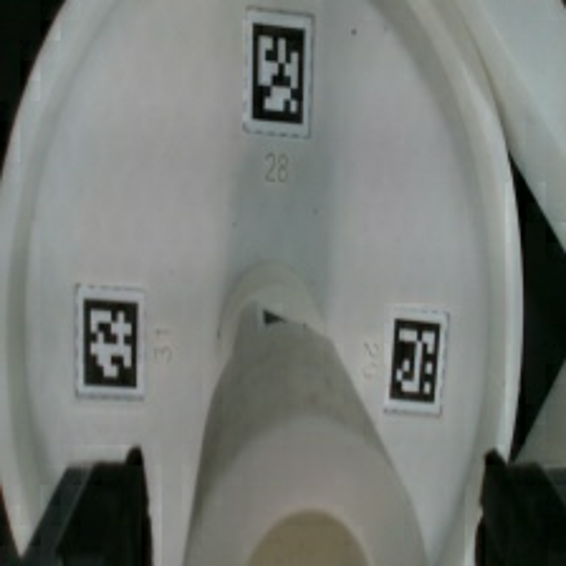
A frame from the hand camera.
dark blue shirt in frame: No
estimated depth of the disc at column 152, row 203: 155 mm
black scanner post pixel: Not in frame
